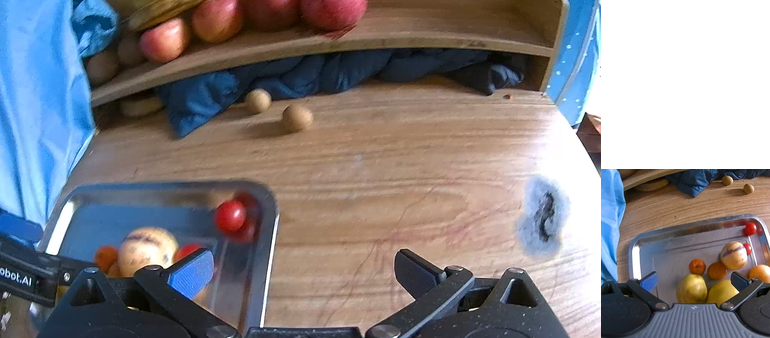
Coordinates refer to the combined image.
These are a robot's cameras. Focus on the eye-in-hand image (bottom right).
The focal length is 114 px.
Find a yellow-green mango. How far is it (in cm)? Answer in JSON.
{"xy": [692, 288], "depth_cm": 15.8}
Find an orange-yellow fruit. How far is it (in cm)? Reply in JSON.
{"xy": [761, 273], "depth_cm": 16.5}
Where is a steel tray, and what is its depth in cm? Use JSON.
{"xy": [669, 233], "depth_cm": 22.8}
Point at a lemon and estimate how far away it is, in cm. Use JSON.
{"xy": [722, 291], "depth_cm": 15.4}
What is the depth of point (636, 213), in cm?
26.5
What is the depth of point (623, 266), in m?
0.23
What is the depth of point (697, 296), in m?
0.15
